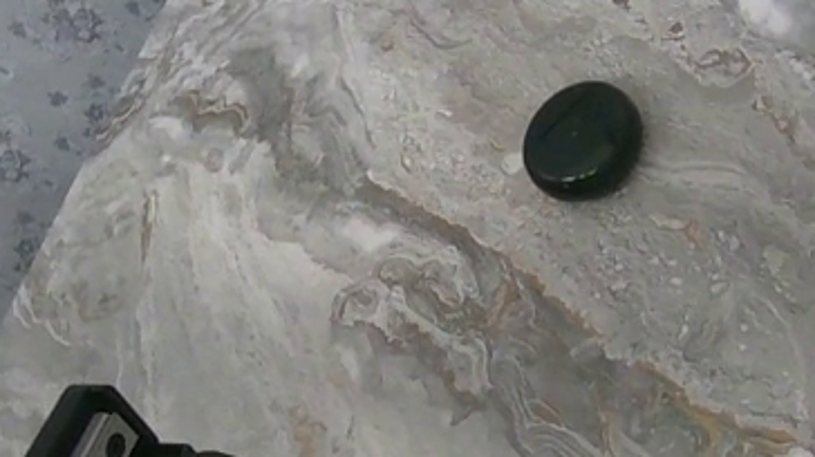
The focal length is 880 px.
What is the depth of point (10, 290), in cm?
66.7
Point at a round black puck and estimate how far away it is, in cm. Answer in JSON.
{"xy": [585, 133], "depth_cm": 33.9}
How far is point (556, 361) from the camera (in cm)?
33.9
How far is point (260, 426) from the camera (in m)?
0.42
